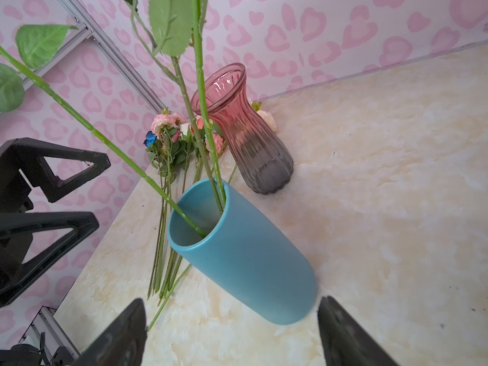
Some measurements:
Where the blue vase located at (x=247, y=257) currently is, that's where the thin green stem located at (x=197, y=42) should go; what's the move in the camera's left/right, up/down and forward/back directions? Right by 3.4 centimetres, then down by 14.1 centimetres, then forward by 6.5 centimetres.
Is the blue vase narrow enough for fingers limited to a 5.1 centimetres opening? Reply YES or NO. NO.
